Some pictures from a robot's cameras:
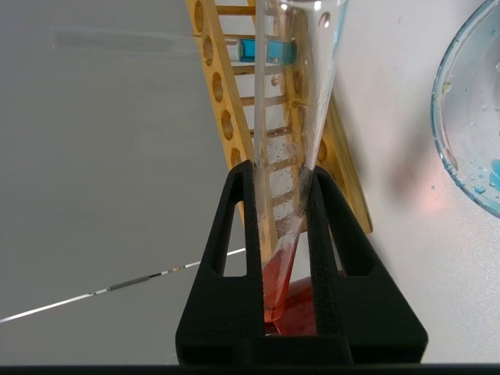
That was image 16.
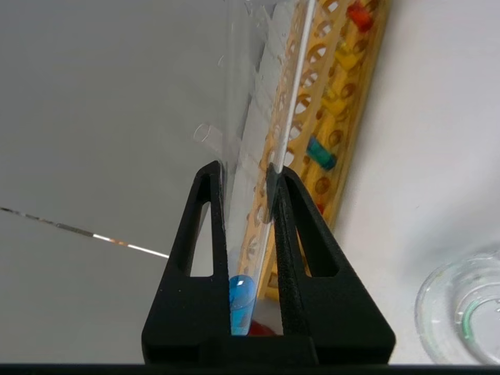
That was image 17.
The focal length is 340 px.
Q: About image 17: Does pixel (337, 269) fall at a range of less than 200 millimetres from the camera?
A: yes
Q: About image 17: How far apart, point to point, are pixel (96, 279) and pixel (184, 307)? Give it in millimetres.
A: Best guess: 399 millimetres.
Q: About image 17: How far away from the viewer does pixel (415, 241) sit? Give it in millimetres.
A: Approximately 311 millimetres.
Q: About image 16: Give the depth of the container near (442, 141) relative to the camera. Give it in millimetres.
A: About 179 millimetres.
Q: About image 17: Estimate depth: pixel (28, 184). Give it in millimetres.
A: It's about 355 millimetres away.
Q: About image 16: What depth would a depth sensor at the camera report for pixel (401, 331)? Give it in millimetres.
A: Depth: 67 millimetres.
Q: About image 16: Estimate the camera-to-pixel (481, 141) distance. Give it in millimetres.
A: Estimated at 167 millimetres.
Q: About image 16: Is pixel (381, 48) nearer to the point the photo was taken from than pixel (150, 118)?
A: yes
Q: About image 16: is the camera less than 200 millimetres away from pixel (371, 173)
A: no
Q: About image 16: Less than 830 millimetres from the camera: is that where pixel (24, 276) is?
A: yes
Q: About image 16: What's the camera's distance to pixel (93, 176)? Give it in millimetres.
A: Estimated at 405 millimetres.
